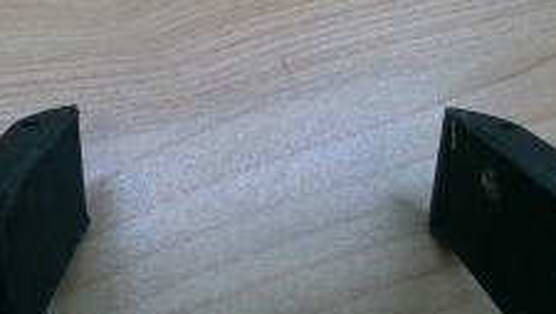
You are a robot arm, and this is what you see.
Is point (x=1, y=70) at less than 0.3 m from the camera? Yes.
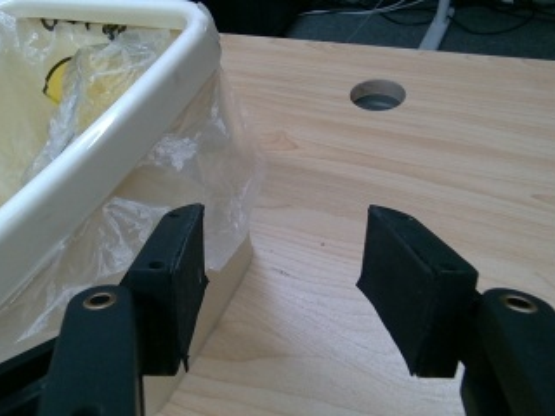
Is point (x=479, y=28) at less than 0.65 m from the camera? No.
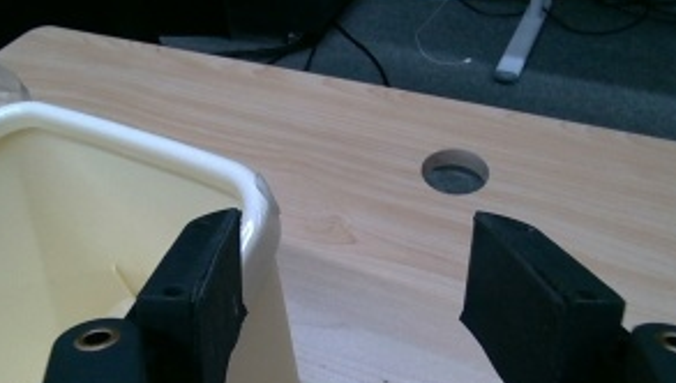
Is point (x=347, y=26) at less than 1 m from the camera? No.
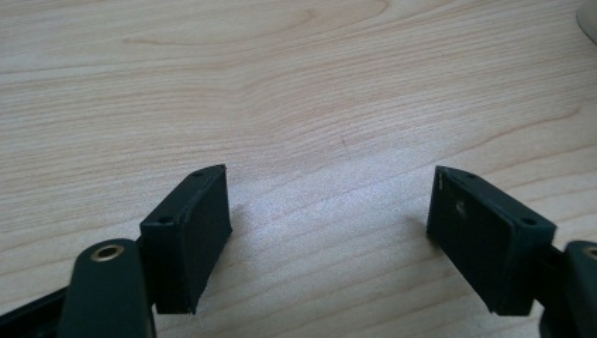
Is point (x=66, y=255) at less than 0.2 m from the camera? Yes.
